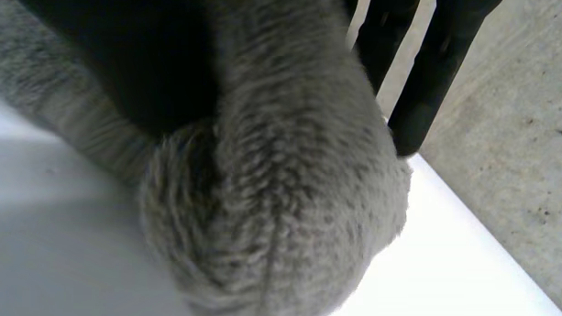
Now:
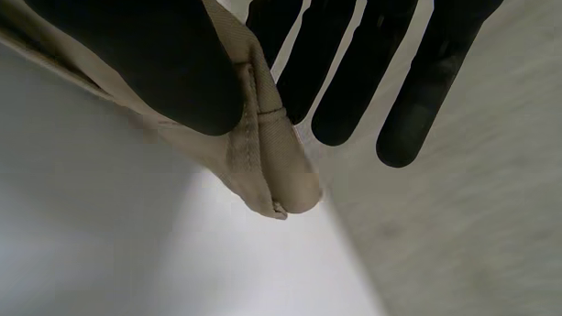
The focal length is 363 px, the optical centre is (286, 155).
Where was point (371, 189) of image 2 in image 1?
[508, 173]
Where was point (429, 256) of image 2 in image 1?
out of view
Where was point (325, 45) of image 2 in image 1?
moved
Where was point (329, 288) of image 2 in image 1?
[518, 290]
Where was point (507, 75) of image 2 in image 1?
out of view
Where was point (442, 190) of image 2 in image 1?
out of view
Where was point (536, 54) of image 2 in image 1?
out of view
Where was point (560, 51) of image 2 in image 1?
out of view
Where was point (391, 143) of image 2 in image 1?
moved
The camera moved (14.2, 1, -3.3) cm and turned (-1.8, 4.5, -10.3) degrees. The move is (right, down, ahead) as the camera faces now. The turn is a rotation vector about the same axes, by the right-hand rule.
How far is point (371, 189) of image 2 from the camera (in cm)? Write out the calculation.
Same point in image 1: (508, 173)
Lens distortion: small
Corrected for the turn = (508, 173) rotated by (1.8, -4.5, 10.3) degrees = (465, 196)
Parallax in x = 465 - 371 = 94 px
Pixels from centre = 465 - 286 = 179 px
Depth = (focal length * move right - pixels from centre * move ahead) / parallax = (363 * 14.2 - 179 * (-3.3)) / 94 = (5154.6 - (-590.7)) / 94 = 5745.3 / 94 = 61.1 cm
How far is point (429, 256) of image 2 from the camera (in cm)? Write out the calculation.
Same point in image 1: out of view, so can't triangulate
Depth by eye: about 54.8 cm
